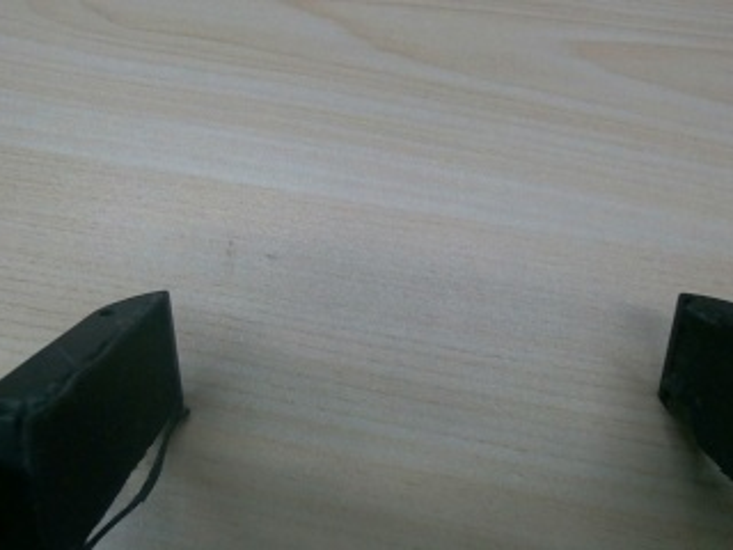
the spot at pixel (x=85, y=186) vs the spot at pixel (x=489, y=374) nearer ... the spot at pixel (x=489, y=374)
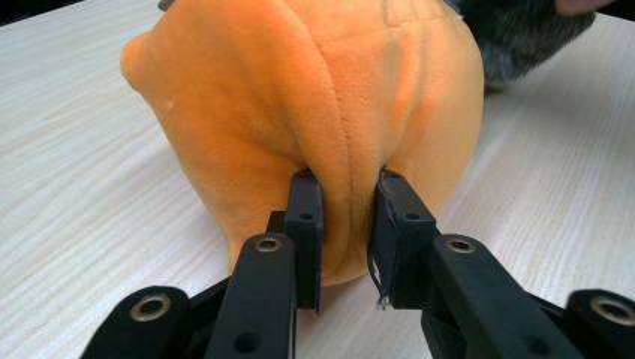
the spot at pixel (x=619, y=204) vs the spot at pixel (x=83, y=281) nearer ... the spot at pixel (x=83, y=281)
